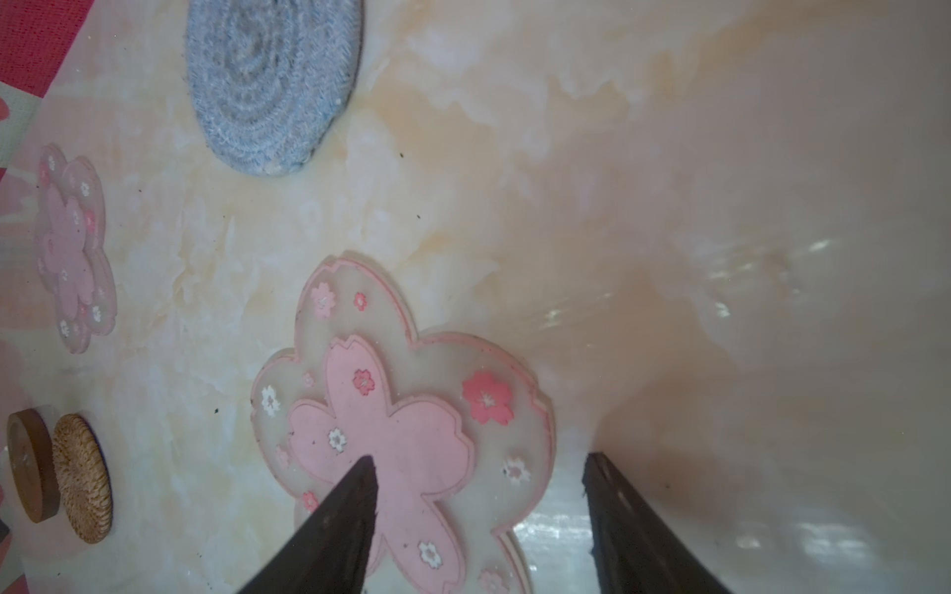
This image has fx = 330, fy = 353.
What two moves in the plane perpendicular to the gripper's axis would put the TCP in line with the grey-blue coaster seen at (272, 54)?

Move 8 cm left and 10 cm up.

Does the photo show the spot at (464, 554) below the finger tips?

Yes.

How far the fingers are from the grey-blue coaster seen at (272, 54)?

The gap is 17 cm.

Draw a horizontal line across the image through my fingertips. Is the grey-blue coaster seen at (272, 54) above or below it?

The grey-blue coaster seen at (272, 54) appears above the fingertips in the image.

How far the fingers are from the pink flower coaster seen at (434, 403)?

The gap is 3 cm.

